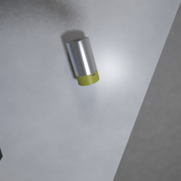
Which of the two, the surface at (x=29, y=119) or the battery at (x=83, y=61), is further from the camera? the surface at (x=29, y=119)
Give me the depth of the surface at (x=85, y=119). ~251 millimetres
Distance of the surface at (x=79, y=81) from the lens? ~209 millimetres
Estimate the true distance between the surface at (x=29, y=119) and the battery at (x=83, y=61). ~108 millimetres
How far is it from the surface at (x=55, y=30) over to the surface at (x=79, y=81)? ~62 millimetres
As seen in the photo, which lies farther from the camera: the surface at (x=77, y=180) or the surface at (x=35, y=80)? the surface at (x=77, y=180)
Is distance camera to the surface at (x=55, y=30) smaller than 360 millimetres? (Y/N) Y
